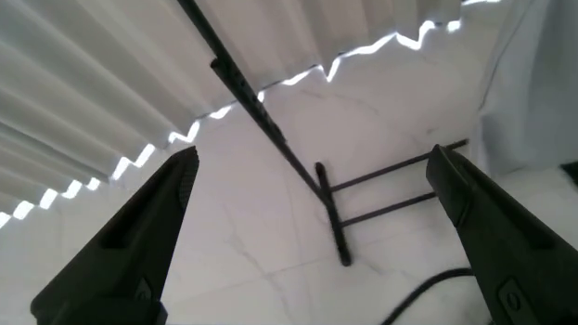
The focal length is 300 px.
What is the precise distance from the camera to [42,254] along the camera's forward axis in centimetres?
153.9

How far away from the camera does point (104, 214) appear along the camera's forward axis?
152.1 centimetres

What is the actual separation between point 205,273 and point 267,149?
58.2 centimetres

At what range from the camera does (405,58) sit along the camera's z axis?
1336 millimetres

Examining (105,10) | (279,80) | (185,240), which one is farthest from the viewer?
(279,80)

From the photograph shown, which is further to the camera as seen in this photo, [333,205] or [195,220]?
[195,220]

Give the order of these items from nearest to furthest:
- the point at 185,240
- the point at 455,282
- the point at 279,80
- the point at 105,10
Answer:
the point at 455,282, the point at 105,10, the point at 185,240, the point at 279,80

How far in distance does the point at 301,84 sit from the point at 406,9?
547 mm

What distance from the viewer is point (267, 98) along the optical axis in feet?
4.98

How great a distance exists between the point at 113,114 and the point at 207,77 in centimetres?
45.1

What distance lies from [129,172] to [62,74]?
0.60 meters

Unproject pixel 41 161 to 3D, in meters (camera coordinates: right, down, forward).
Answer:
(-1.205, -0.007, 1.450)

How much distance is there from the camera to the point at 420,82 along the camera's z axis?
1.25 metres

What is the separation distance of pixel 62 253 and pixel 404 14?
6.411ft

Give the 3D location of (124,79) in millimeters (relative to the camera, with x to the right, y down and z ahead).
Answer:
(-693, -351, 1264)

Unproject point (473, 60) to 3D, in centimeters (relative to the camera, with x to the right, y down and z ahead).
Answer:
(74.4, -41.0, 121.1)

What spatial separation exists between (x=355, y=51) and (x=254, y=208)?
2.876ft

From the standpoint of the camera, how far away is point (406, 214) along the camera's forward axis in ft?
3.33

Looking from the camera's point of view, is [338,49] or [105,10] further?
[338,49]

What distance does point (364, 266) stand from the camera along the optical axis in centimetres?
98.7

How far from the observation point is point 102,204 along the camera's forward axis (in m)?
1.57

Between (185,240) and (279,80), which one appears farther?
(279,80)

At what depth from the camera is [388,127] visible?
120.6cm
